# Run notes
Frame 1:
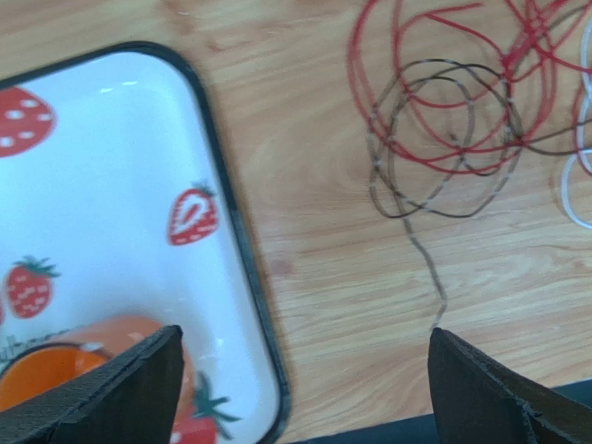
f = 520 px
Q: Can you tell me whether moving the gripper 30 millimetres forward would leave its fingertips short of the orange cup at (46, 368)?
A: yes
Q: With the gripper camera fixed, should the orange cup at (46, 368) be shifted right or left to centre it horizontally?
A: right
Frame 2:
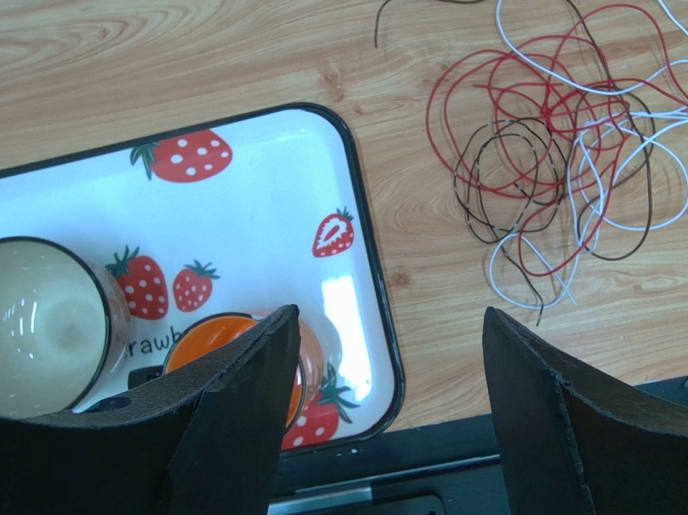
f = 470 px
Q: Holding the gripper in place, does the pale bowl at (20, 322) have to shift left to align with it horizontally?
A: no
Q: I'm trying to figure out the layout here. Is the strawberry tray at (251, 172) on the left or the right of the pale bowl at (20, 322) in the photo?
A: right
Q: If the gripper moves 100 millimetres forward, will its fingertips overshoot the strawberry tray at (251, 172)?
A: no
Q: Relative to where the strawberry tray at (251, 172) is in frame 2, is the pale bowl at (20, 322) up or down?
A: down
